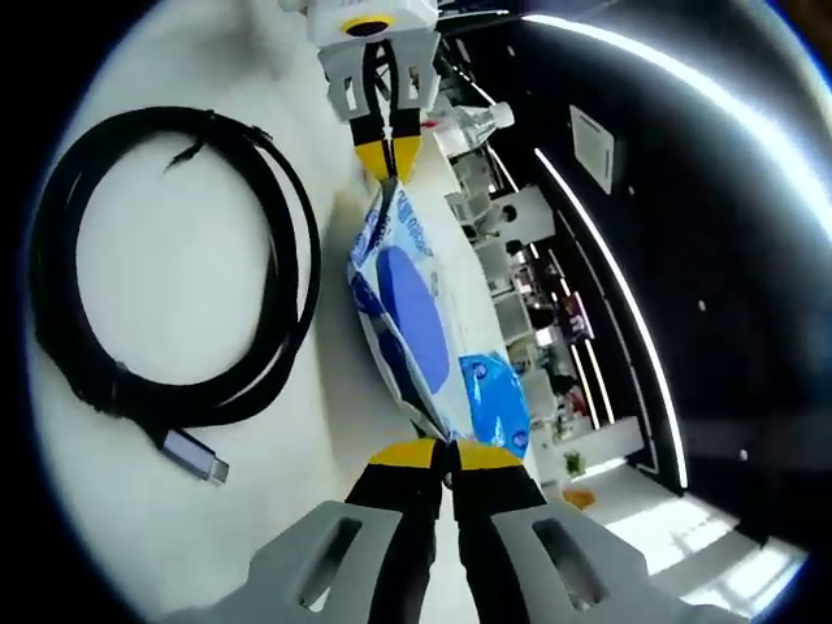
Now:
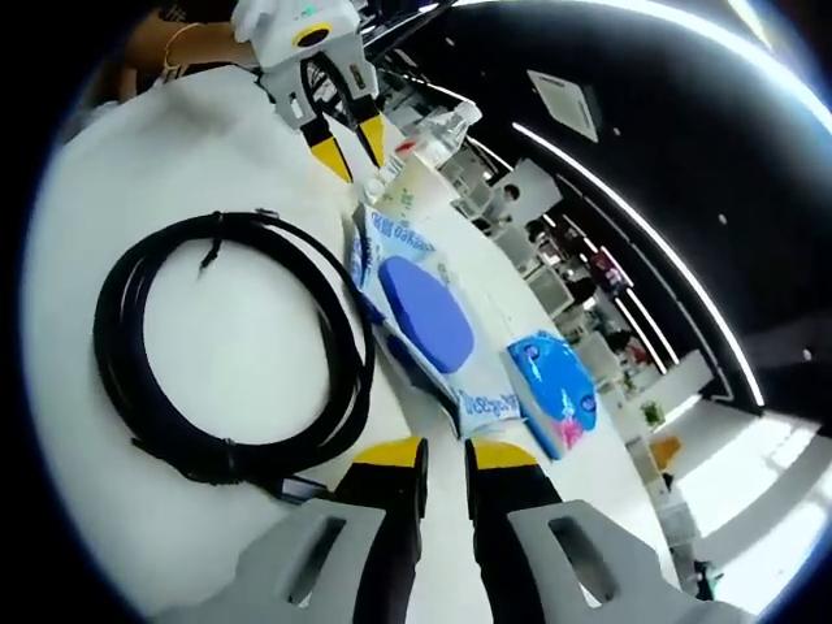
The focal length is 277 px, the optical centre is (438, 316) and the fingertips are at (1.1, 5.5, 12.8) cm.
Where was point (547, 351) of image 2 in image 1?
[496, 375]
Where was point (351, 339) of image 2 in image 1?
[294, 290]
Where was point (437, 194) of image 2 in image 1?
[440, 179]
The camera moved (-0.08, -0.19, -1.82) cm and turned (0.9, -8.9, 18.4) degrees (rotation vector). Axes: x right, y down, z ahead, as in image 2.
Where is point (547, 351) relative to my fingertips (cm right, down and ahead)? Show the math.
Same point in image 1: (496, 375)
Lens distortion: too large to triangulate
Depth ≈ 27.1 cm
Right of the camera ≈ 11.4 cm
Down from the camera ≈ 3.6 cm
From the fingertips = (right, down, depth) - fingertips = (11.4, 3.6, 27.1) - (1.1, 5.5, 12.8) = (10.3, -1.9, 14.3) cm
If I closed now, would that point be between the fingertips? no
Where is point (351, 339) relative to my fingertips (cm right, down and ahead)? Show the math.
Same point in image 1: (294, 290)
Lens distortion: small
Without the rotation = (294, 290) rotated by (-0.9, 8.9, -18.4) degrees = (344, 333)
Shift in x = 344 - 351 = -7 px, too small to triangulate
Depth ≈ 13.7 cm
Right of the camera ≈ -4.5 cm
Down from the camera ≈ 1.2 cm
From the fingertips = (right, down, depth) - fingertips = (-4.5, 1.2, 13.7) - (1.1, 5.5, 12.8) = (-5.6, -4.3, 0.9) cm
If I closed now, would that point be between the fingertips? no
